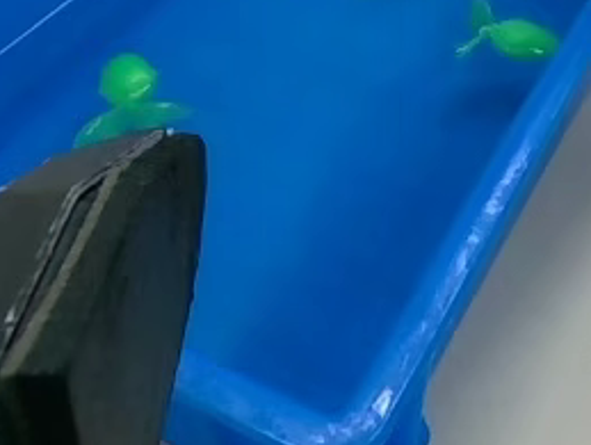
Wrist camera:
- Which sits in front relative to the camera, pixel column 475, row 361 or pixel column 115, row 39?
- pixel column 475, row 361
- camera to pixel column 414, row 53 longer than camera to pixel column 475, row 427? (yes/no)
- yes
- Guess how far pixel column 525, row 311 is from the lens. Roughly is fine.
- 24 cm
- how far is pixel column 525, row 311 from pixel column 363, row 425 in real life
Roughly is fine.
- 10 cm
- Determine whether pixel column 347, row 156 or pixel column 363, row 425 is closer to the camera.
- pixel column 363, row 425
